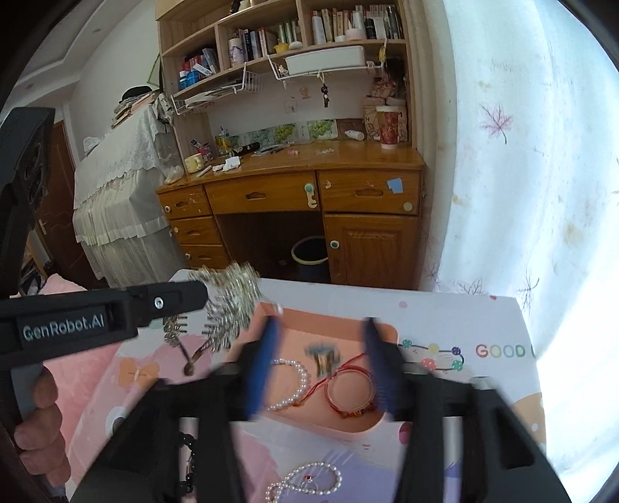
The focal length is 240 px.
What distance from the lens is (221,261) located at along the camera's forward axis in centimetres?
113.7

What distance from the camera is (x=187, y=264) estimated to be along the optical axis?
130.6 centimetres

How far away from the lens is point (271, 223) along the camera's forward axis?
4.426 feet

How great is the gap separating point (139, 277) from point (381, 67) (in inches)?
72.27

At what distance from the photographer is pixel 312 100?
1.027 m

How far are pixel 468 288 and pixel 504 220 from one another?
0.179 metres

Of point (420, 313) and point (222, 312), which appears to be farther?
point (420, 313)

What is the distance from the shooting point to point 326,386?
0.806ft

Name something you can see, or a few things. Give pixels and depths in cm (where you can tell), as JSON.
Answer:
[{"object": "small blurred metal clip", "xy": [323, 356], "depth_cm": 28.1}, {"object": "wooden desk", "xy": [290, 194], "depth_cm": 81.2}, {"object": "tray", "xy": [329, 424]}, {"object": "comb", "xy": [232, 298], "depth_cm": 12.8}, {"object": "pearl bracelet", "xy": [290, 383]}, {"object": "red string bracelet", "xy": [350, 387]}]

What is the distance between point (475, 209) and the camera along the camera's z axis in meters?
0.349

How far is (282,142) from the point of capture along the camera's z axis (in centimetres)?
121.0

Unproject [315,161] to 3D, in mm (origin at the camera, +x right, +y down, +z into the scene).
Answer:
(-14, -356, 752)

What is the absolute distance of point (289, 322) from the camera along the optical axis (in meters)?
0.307

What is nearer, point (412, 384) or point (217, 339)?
point (412, 384)

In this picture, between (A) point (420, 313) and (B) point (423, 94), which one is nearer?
(A) point (420, 313)

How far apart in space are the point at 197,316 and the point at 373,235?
0.652 metres

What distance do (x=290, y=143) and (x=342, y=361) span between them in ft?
3.761

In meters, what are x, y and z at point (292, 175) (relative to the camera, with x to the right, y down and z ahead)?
(-0.094, -0.306, 0.764)
